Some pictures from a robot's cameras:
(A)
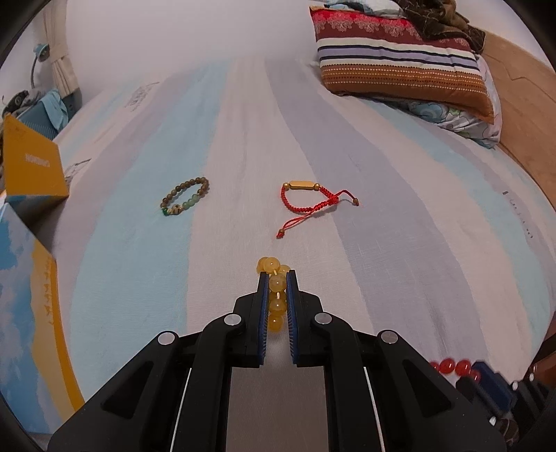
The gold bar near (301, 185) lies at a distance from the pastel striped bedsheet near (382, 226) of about 10.5 cm.
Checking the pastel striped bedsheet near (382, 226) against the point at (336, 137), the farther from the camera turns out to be the point at (336, 137).
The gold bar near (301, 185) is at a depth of 24.6 cm.
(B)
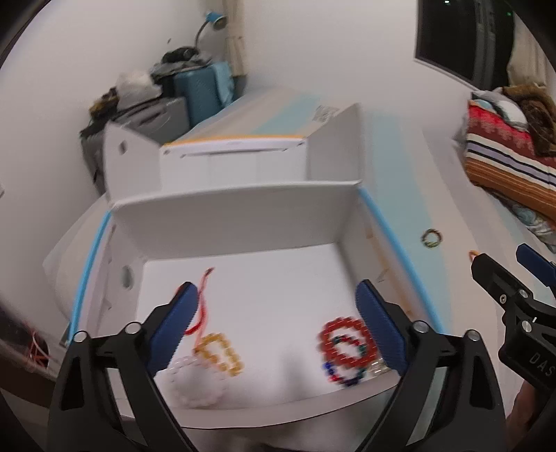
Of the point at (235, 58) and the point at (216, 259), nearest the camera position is the point at (216, 259).
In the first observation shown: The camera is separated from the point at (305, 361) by 6.3 cm.
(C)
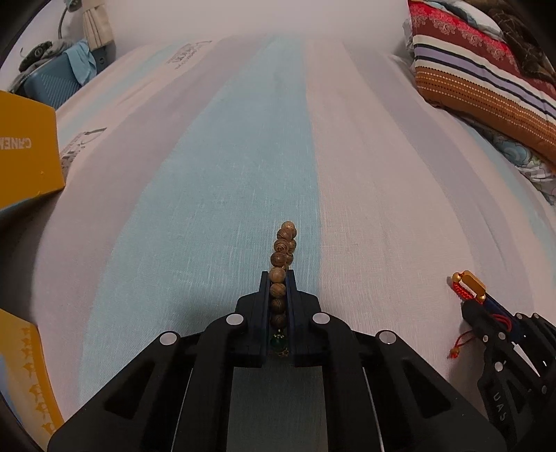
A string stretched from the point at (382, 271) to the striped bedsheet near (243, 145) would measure 16.3 cm.
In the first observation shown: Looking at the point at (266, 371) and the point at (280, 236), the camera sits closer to the point at (266, 371).
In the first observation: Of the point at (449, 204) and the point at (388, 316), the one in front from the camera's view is the point at (388, 316).
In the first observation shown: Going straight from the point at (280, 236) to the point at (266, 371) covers 12.3 cm.
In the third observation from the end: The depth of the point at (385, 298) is 16.5 cm.
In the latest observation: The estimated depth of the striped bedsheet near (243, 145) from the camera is 19.4 cm.
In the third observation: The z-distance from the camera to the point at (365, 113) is 26.7 cm.
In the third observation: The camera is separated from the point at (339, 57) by 46.3 cm.
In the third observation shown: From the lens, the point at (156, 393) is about 3.7 cm away.
